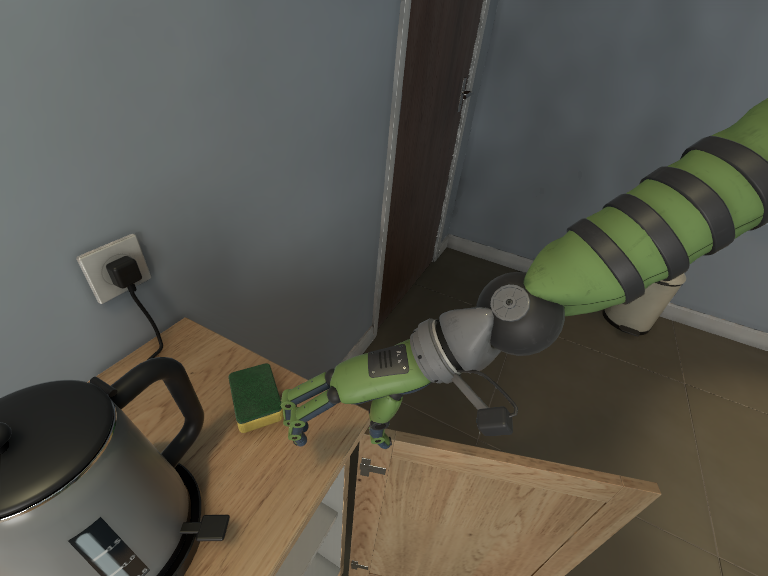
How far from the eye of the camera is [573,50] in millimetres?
1755

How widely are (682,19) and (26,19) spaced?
2164mm

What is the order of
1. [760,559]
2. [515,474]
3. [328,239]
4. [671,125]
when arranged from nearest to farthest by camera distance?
[515,474]
[328,239]
[760,559]
[671,125]

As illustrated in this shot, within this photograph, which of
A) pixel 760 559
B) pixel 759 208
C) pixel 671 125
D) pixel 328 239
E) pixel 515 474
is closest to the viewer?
pixel 759 208

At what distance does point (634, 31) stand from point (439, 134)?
0.953m

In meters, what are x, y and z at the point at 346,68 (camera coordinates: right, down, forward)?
(-0.092, -0.541, 0.908)

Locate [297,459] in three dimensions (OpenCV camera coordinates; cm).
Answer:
(-12.1, 24.0, 51.6)

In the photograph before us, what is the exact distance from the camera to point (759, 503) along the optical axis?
52.73 inches

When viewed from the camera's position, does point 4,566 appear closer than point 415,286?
Yes

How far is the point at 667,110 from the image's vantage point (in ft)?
5.609

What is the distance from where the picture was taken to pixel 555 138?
1.975 metres

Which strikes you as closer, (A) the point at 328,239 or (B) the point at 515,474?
(B) the point at 515,474

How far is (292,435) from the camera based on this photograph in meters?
0.402

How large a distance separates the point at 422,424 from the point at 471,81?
162.0cm

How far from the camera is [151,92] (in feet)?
1.725

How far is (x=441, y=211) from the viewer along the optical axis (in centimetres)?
220.9

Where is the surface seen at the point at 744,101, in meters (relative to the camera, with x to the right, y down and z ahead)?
(1.547, -0.800, 1.580)

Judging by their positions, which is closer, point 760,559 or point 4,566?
point 4,566

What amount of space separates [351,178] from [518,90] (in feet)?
4.447

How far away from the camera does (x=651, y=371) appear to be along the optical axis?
71.68 inches

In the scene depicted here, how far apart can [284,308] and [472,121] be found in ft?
5.537

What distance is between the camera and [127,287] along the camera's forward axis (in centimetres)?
56.9

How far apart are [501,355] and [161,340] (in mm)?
1539
